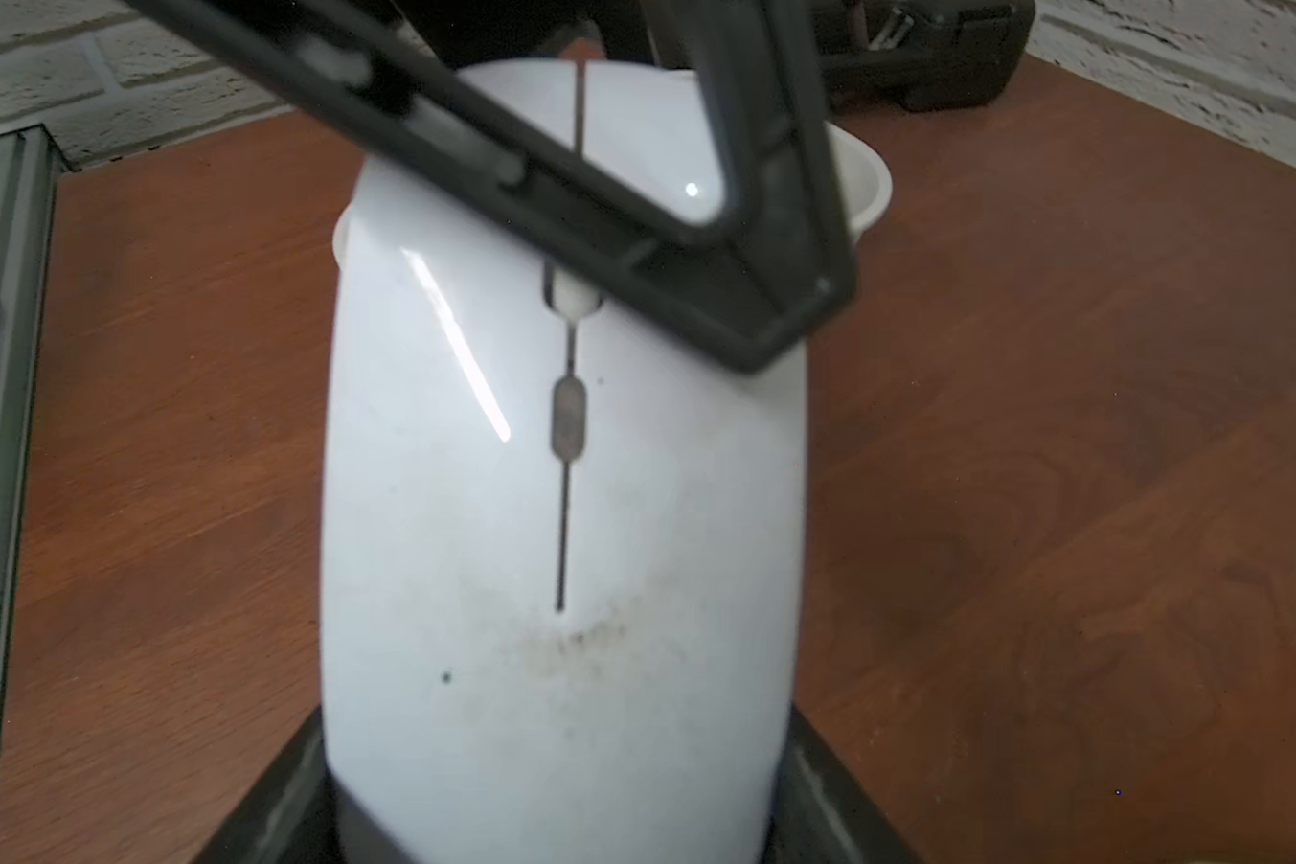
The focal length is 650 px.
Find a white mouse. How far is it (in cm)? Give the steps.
Pixel: (561, 607)
Opposite edges: (322, 547), (799, 576)
Size in the image = sqrt((799 - 322)^2 + (576 - 547)^2) = 478 px
Real size ≈ 5.7 cm
Depth = focal length * real size / size in the image = 650 * 5.7 / 478 = 7.8 cm
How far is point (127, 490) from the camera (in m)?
0.287
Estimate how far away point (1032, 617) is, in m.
0.224
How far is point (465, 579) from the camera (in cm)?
7.4
